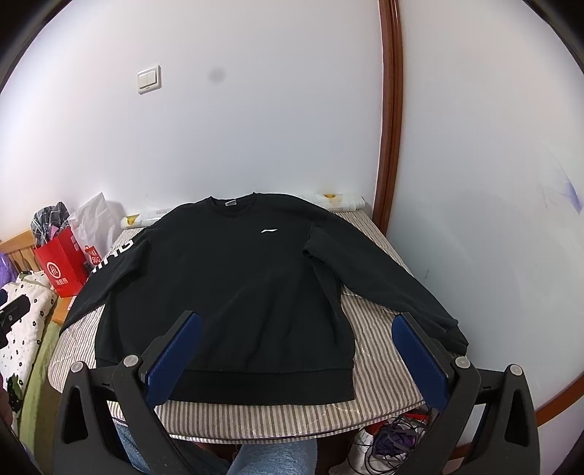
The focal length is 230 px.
The front-to-back separation from point column 434, row 335 back to point column 189, row 233 is 0.29 m.
The front-to-back separation from point column 300, row 259 back to point column 302, row 116 is 0.11 m.
The front-to-back separation from point column 315, row 335 back to point column 355, row 164 is 0.39 m.
As far as I can tell, point column 352, row 366 is 0.30 m from the camera.
The vector from point column 189, row 233 to point column 434, row 335 has a length of 0.67 m.
